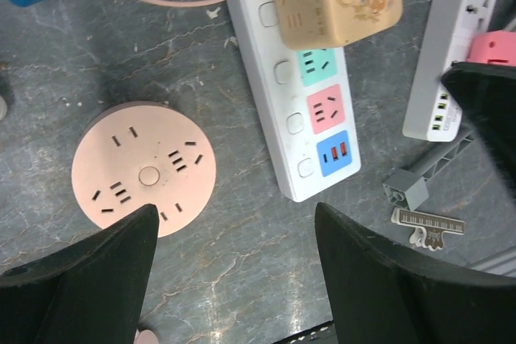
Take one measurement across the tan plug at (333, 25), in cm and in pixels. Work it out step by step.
Actual size: about 7.3 cm
Edge pixels: (279, 25), (394, 25)
Apparent size = 394 - 279 = 115 px
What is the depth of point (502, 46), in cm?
29.3
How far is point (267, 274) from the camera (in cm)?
33.0
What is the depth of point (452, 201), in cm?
42.1
